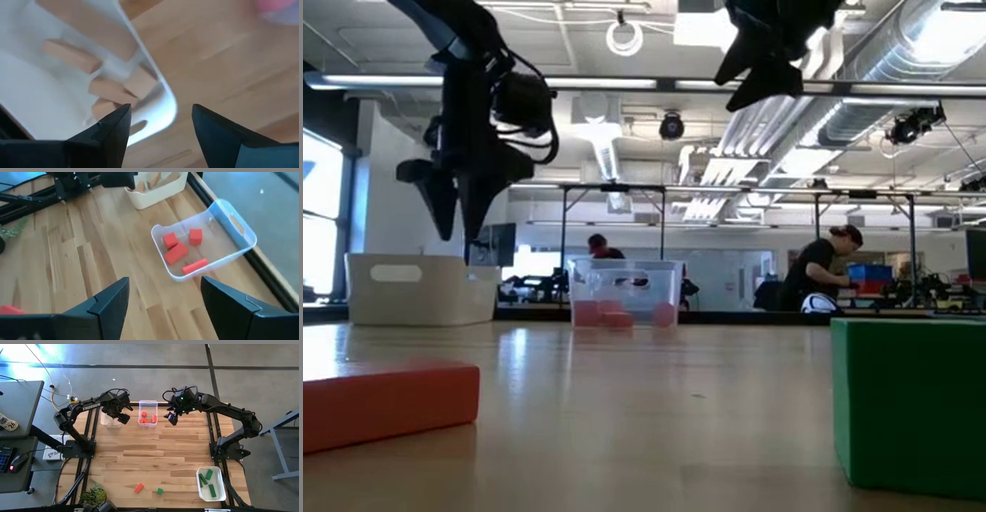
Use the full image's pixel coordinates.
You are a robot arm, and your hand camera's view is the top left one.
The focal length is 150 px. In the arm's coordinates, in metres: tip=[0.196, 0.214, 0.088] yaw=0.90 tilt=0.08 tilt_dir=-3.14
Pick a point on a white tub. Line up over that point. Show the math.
White tub: at (156, 84)
Spot straight below the gripper: (161, 78)
Gap right in the image ≈ -0.007 m
Gap up in the image ≈ -0.008 m
Image right, in the arm's axes = (cos(yaw), sin(yaw)) = (cos(0.90), sin(0.90)) = (0.622, 0.783)
Image up, in the arm's axes = (-sin(yaw), cos(yaw)) = (-0.783, 0.622)
Move = gap right × image right + gap up × image up = -0.007 × (0.622, 0.783) + (-0.008) × (-0.783, 0.622) = (0.002, -0.010) m
Target = tip + move = (0.196, 0.214) + (0.002, -0.010) = (0.198, 0.204) m
Distance to move = √(0.002² + (-0.010)²) = 0.010 m
Lined up before moving (within 0.02 m)? 0.010 < 0.02, so yes
